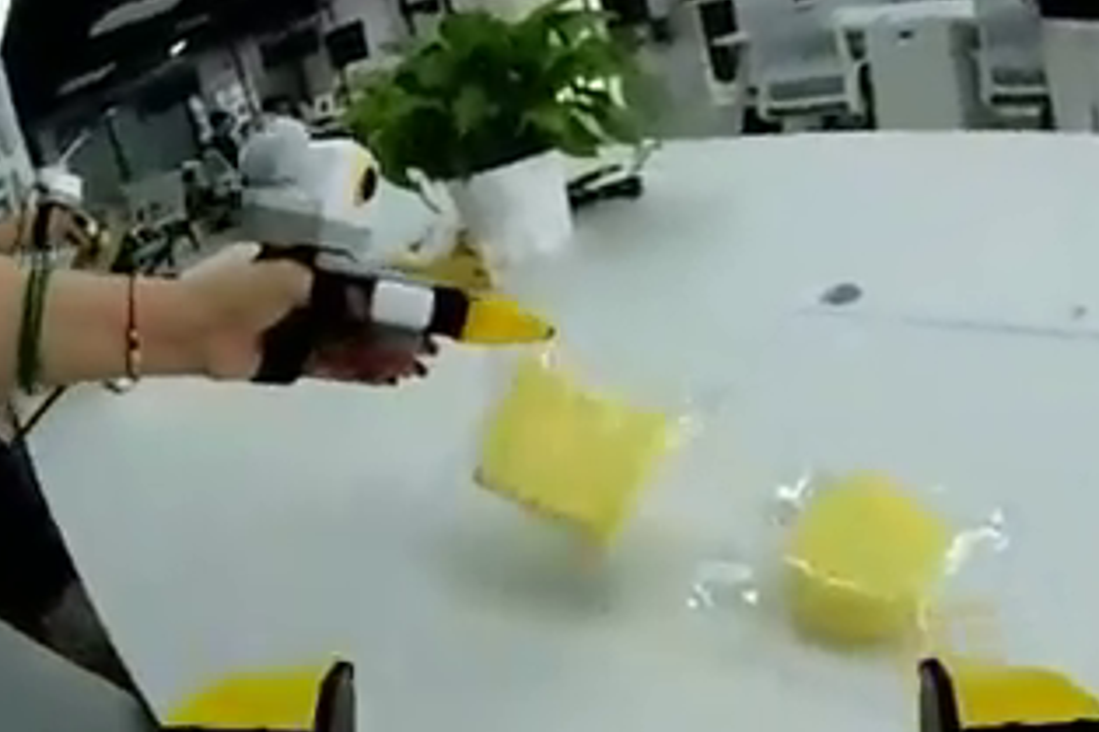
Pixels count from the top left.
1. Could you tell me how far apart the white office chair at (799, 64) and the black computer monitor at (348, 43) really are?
around 407.1cm
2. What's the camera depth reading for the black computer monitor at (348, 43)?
around 552.0cm
